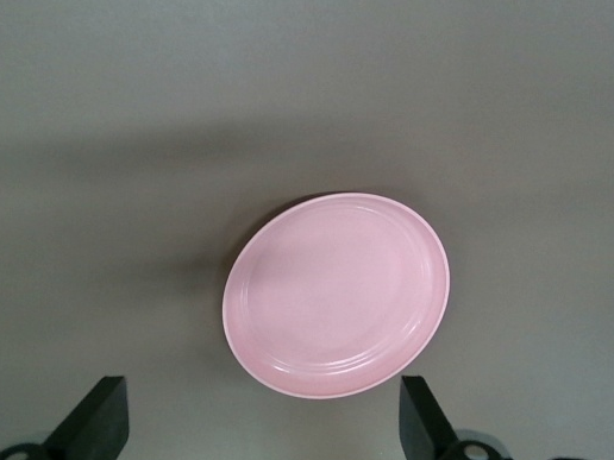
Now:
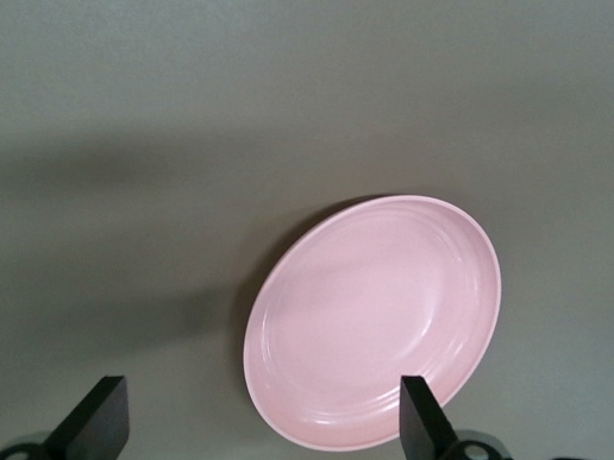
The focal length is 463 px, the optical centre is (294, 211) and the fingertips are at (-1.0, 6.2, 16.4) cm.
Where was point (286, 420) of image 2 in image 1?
[262, 369]
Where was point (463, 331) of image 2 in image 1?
[418, 312]
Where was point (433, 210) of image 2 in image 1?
[388, 208]
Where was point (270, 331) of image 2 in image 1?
[248, 295]
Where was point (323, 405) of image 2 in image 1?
[295, 360]
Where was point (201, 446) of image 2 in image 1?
[195, 383]
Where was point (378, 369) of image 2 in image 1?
[345, 336]
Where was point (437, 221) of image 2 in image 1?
[393, 217]
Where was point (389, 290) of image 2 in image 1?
[353, 271]
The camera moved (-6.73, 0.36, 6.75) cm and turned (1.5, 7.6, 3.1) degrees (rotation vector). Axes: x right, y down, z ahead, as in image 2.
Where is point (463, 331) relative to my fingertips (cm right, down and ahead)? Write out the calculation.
Match in image 1: (418, 312)
Lens distortion: small
With the camera's turn undone = (418, 312) rotated by (-1.5, -7.6, -3.1) degrees = (360, 317)
Parallax in x = 360 - 463 = -103 px
Pixels from centre = 360 - 294 = 66 px
Depth = (focal length * move right - pixels from centre * move ahead) / parallax = (463 * (-6.73) - 66 * 6.75) / (-103) = (-3115.99 - 445.5) / (-103) = -3561.49 / (-103) = 34.6 cm
Right of the camera = (x - centre x) * depth / focal length = (463 - 294) * 34.6 / 463 = 12.6 cm
Down from the camera = (y - centre y) * depth / focal length = (331 - 211) * 34.6 / 463 = 9.0 cm
From the fingertips = (right, down, depth) - fingertips = (12.6, 9.0, 34.6) - (-1.0, 6.2, 16.4) = (13.6, 2.8, 18.2) cm
Would closing now pinch that exact spot? no
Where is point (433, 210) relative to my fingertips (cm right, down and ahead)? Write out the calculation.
Match in image 1: (388, 208)
Lens distortion: small
With the camera's turn undone = (388, 208) rotated by (-1.5, -7.6, -3.1) degrees = (325, 217)
Parallax in x = 325 - 433 = -108 px
Pixels from centre = 325 - 294 = 31 px
Depth = (focal length * move right - pixels from centre * move ahead) / parallax = (463 * (-6.73) - 31 * 6.75) / (-108) = (-3115.99 - 209.25) / (-108) = -3325.24 / (-108) = 30.8 cm
Right of the camera = (x - centre x) * depth / focal length = (433 - 294) * 30.8 / 463 = 9.2 cm
Down from the camera = (y - centre y) * depth / focal length = (210 - 211) * 30.8 / 463 = -0.1 cm
From the fingertips = (right, down, depth) - fingertips = (9.2, -0.1, 30.8) - (-1.0, 6.2, 16.4) = (10.2, -6.3, 14.4) cm
Would closing now pinch that exact spot? no
